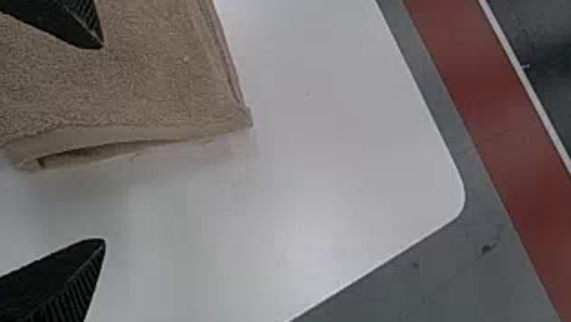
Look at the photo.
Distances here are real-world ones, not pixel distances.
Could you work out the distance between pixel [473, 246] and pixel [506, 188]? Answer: roughly 0.47 meters
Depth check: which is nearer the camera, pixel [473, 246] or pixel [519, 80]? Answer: pixel [473, 246]
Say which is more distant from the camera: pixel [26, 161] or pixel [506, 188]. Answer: pixel [506, 188]
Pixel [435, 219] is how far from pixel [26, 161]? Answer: roughly 0.35 meters
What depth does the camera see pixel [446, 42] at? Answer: roughly 2.25 meters
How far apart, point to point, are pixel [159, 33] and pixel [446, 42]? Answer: roughly 2.27 meters
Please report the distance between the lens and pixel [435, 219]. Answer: roughly 0.39 meters
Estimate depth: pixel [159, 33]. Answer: roughly 0.28 meters
